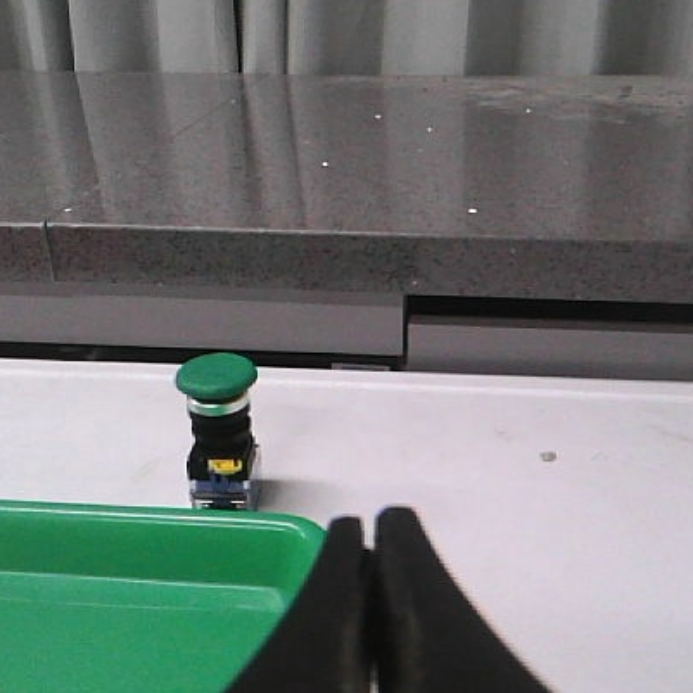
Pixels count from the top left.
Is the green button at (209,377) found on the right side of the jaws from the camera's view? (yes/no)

no

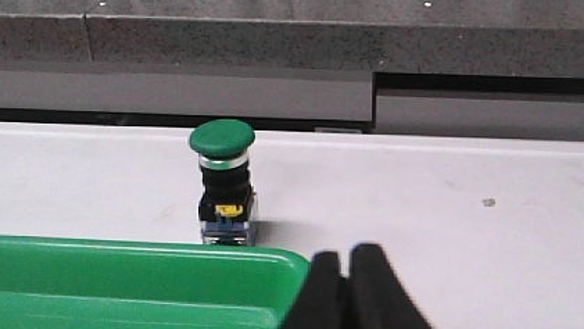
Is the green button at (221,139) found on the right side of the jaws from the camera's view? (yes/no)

no

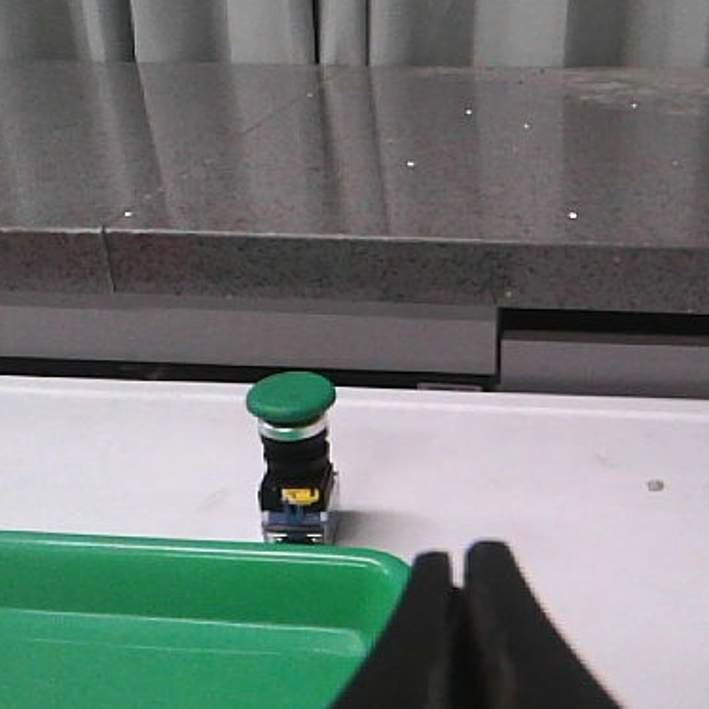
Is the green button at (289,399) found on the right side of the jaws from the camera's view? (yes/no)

no

